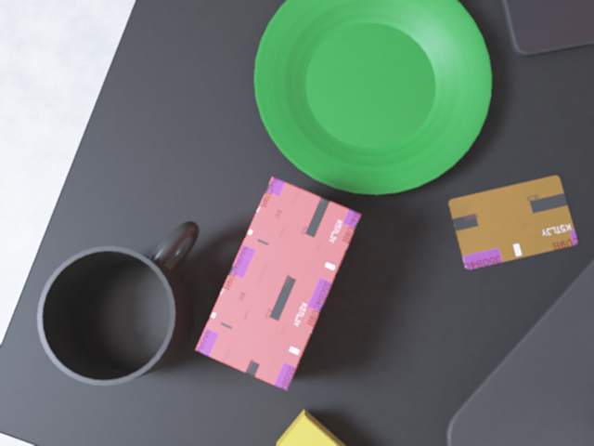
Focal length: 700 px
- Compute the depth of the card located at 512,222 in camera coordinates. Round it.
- 0.52 meters.
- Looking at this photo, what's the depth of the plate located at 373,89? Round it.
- 0.53 meters.
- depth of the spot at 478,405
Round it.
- 0.50 meters.
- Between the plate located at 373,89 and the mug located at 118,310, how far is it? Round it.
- 0.25 meters.
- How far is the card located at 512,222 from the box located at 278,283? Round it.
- 0.19 meters.
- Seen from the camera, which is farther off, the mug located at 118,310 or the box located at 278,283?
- The mug.
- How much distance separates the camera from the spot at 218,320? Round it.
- 0.44 meters.
